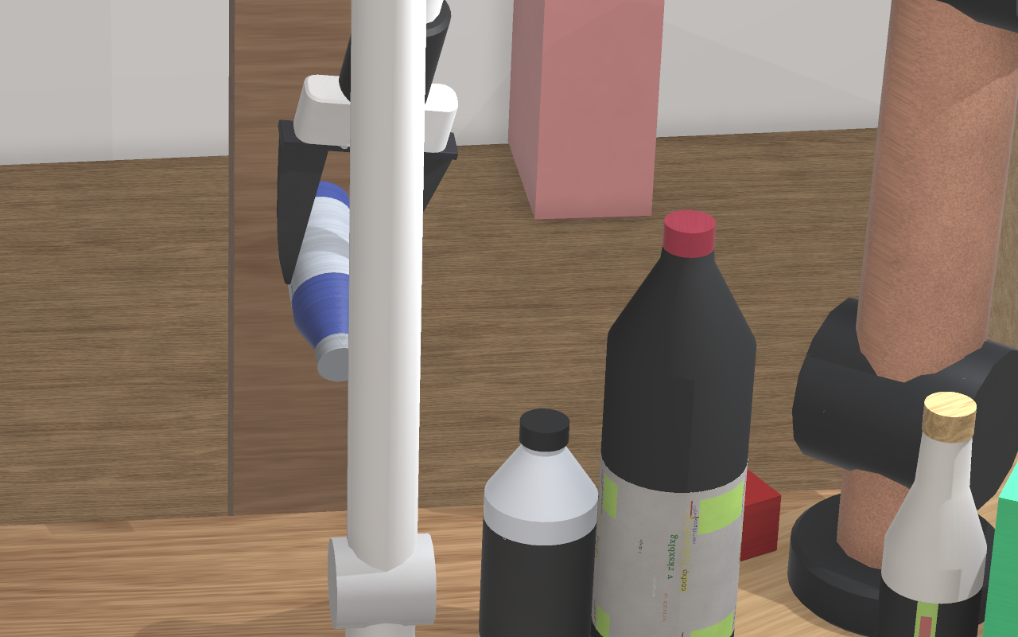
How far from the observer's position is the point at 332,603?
2106mm

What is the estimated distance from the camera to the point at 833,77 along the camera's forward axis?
16.690 ft

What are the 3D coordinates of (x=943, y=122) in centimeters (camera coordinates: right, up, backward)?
(25.8, 11.6, -219.3)

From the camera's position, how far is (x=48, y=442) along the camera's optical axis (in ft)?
14.043

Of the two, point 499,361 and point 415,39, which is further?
point 499,361

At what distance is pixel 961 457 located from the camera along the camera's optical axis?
6.969 ft

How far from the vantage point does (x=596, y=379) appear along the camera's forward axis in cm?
446.4

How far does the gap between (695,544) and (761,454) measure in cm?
213.5

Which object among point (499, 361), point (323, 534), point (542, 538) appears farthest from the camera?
point (499, 361)

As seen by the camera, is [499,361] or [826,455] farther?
[499,361]

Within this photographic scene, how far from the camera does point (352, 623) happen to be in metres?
2.088

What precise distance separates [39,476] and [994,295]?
1.119 meters

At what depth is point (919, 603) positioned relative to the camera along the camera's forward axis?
2152 millimetres

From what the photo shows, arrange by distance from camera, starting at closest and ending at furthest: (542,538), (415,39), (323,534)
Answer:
1. (415,39)
2. (542,538)
3. (323,534)

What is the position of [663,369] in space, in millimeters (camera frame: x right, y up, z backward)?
(89, -30, -2137)

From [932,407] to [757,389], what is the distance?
2.338m

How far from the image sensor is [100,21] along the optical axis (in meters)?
4.856

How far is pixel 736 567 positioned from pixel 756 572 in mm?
167

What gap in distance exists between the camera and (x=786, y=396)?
4444 millimetres

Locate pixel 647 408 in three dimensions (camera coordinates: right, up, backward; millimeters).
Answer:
(81, -52, -2151)

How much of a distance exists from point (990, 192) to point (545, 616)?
0.372 metres

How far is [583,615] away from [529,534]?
7.5 cm

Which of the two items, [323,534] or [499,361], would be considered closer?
[323,534]
